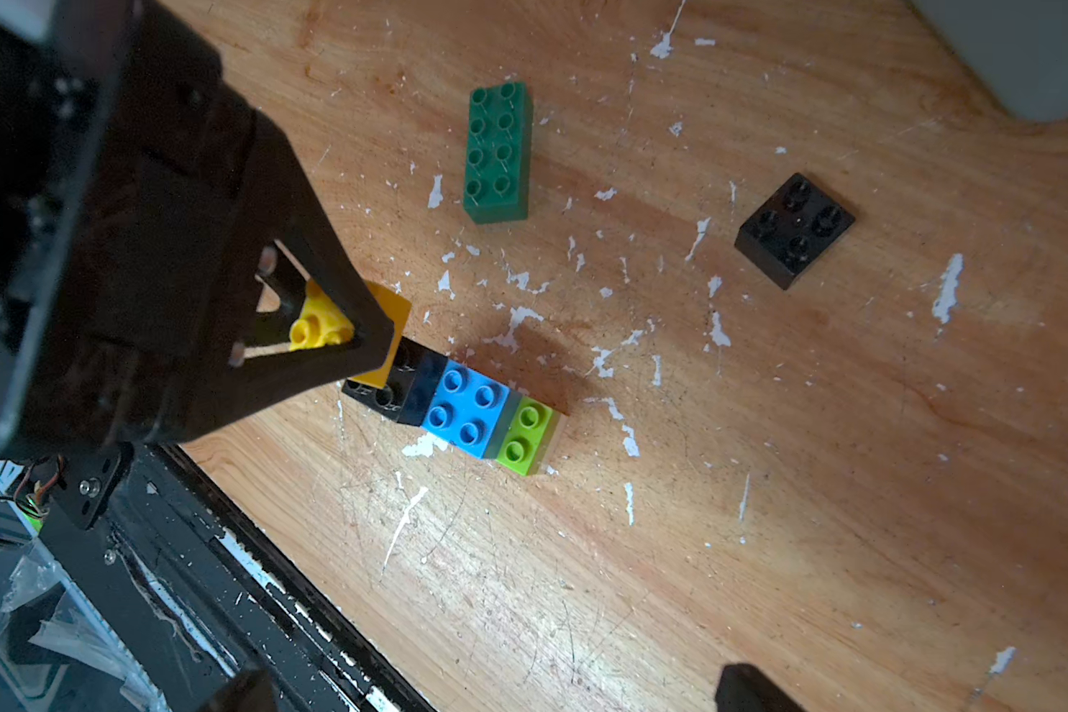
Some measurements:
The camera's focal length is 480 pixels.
Between the claim that the dark green brick at pixel [498, 153] is further left than the loose black brick at pixel [794, 228] and the claim that the loose black brick at pixel [794, 228] is further left than the dark green brick at pixel [498, 153], which is mistaken, the second claim or the first claim?
A) the first claim B) the second claim
B
In a mirror-image copy of the picture, is the loose black brick at pixel [794, 228] farther left than the dark green brick at pixel [498, 153]?
A) no B) yes
B
